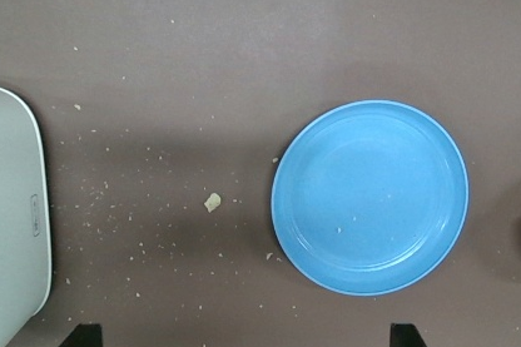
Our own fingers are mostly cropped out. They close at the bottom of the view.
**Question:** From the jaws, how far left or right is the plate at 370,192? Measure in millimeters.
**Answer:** right 103mm

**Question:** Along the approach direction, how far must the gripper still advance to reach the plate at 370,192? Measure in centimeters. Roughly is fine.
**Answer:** 33cm

